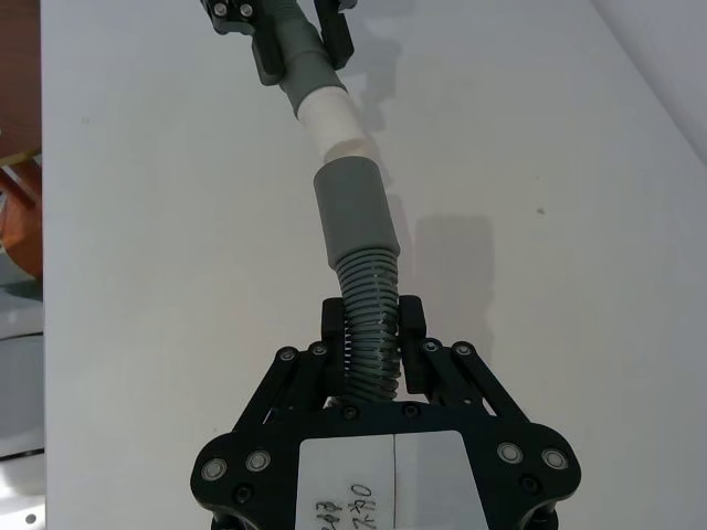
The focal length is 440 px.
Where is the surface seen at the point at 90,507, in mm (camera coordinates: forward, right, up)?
(218, -135, -123)

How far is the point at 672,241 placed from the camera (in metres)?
0.286

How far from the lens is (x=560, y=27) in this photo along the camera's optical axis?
0.360 m

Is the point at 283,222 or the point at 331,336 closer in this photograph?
the point at 331,336

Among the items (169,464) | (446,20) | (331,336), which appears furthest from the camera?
(446,20)

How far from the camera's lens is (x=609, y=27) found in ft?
1.182

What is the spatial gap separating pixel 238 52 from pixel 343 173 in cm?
23.6

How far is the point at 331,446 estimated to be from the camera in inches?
4.18

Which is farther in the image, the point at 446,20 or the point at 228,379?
the point at 446,20

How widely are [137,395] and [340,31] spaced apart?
0.697ft

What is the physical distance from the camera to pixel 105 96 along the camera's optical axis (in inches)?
12.91

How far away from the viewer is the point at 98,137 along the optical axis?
1.029 ft

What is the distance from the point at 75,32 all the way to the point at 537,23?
0.383 metres

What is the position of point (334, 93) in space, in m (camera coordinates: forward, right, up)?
(0.174, -0.009, 0.069)

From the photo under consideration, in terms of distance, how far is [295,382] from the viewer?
5.54 inches

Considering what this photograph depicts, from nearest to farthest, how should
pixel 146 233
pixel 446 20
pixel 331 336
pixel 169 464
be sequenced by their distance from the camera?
1. pixel 331 336
2. pixel 169 464
3. pixel 146 233
4. pixel 446 20

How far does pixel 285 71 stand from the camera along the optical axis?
0.176 m

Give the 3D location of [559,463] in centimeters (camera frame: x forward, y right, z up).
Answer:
(10.3, 4.9, -4.7)

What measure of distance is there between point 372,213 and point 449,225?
133mm

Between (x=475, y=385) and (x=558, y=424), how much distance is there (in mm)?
137

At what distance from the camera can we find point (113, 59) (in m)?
0.342

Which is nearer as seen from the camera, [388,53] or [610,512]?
[610,512]

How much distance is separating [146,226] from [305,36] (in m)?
0.175
